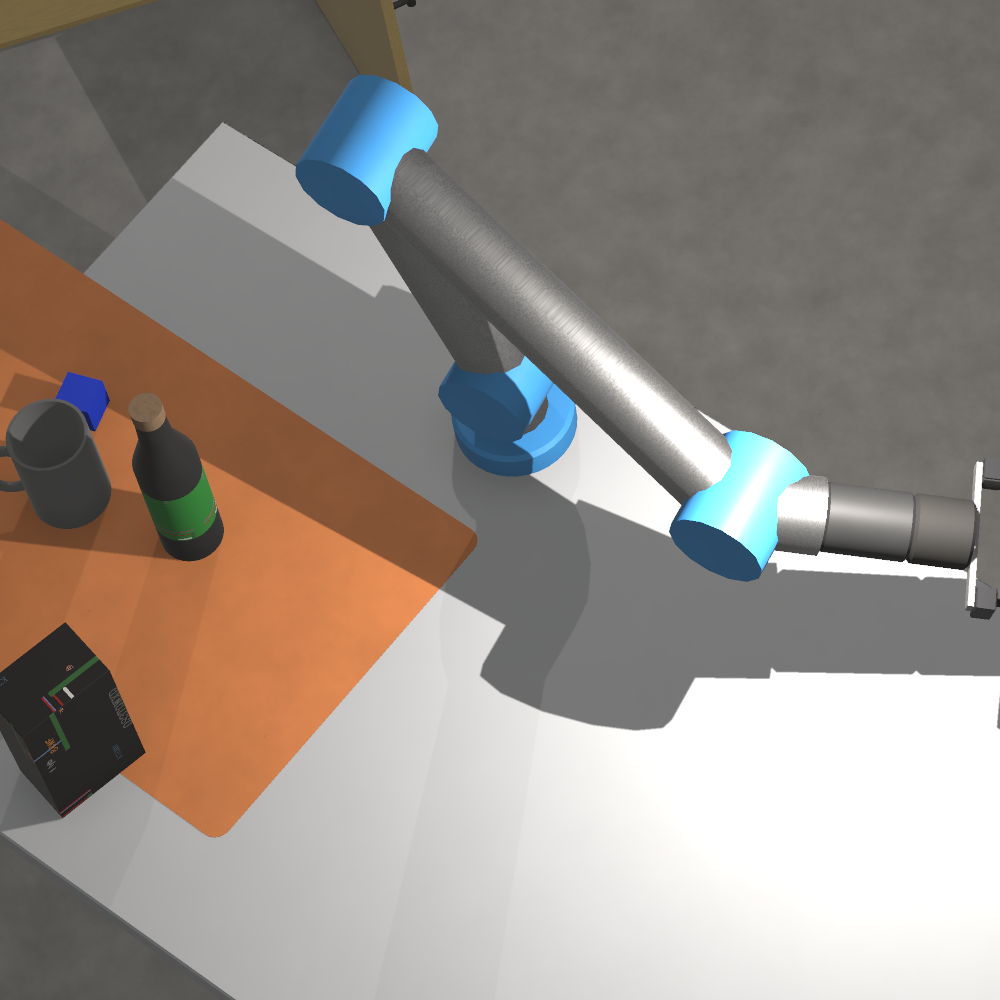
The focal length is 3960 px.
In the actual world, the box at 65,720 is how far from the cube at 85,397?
0.41 meters
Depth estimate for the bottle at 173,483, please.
3.54 meters
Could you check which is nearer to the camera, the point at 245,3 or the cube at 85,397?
the cube at 85,397
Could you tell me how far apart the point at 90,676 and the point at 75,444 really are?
0.35 meters
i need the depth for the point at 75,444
3.70 meters
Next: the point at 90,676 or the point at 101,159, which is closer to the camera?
the point at 90,676
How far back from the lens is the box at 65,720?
3.44 meters
